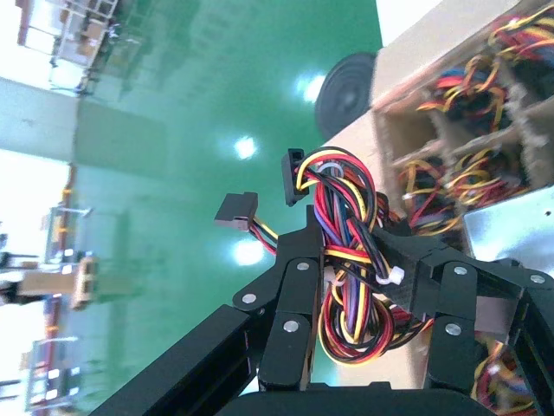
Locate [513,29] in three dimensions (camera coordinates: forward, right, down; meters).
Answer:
(0.325, 0.213, -0.161)

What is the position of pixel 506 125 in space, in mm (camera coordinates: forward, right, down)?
(395, 252, -91)

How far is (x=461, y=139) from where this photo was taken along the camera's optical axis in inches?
16.83

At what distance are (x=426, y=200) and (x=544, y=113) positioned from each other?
14.5 centimetres

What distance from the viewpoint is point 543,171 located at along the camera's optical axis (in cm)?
33.6

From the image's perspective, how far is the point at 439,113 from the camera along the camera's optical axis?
43.2 centimetres

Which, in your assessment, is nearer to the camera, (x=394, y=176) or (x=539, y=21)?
(x=539, y=21)

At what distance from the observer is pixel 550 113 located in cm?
34.5

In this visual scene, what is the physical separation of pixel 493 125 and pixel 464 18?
12.4cm

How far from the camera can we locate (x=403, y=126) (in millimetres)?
511

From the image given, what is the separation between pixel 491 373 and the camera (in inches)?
12.91

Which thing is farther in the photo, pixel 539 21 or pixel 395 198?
pixel 395 198

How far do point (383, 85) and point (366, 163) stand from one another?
0.11 meters

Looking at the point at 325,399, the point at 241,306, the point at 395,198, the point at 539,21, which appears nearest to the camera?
the point at 325,399

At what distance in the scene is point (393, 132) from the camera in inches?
19.63

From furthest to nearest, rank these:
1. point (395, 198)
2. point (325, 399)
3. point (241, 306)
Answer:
point (395, 198), point (241, 306), point (325, 399)

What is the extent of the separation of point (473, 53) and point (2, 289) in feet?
19.51

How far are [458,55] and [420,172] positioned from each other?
0.14 m

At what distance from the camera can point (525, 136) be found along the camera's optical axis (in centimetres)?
35.1

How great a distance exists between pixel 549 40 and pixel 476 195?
0.15 metres

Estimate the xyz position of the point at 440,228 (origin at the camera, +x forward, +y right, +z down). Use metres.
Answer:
(0.408, 0.182, 0.023)

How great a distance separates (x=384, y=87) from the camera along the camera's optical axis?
495 mm

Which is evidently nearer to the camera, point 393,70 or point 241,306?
point 241,306
